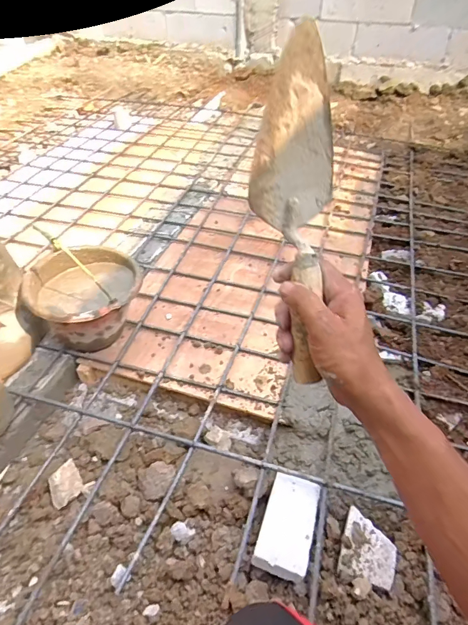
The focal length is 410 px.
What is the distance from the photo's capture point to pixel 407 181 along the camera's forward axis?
1733 mm

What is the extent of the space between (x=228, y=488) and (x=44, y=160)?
1705 millimetres

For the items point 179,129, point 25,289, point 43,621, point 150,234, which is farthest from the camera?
point 179,129

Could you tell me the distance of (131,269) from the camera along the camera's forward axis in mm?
1080

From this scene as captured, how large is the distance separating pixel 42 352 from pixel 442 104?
2.152m

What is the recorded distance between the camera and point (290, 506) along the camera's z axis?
820mm

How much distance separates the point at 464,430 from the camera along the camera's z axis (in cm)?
96.8

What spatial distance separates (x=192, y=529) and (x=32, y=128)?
219.0cm

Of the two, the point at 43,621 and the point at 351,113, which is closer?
the point at 43,621

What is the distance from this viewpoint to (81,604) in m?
0.713

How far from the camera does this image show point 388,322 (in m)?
1.228

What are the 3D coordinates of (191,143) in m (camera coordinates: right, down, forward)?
(-0.211, -0.829, 2.003)

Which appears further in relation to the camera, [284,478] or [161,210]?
[161,210]

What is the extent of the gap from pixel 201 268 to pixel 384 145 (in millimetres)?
1153

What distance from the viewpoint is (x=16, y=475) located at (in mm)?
914

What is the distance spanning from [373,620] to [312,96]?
0.801 m

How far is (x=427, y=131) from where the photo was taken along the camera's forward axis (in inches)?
77.87

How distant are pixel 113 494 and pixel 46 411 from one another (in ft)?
0.994

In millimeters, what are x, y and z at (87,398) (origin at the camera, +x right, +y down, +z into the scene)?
(-388, 227, 1077)

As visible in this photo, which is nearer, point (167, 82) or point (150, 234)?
point (150, 234)

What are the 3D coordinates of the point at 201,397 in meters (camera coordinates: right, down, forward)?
(-0.082, 0.212, 1.012)

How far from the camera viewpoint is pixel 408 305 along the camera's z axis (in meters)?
1.257

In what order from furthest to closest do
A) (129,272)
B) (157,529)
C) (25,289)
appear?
(129,272) → (25,289) → (157,529)
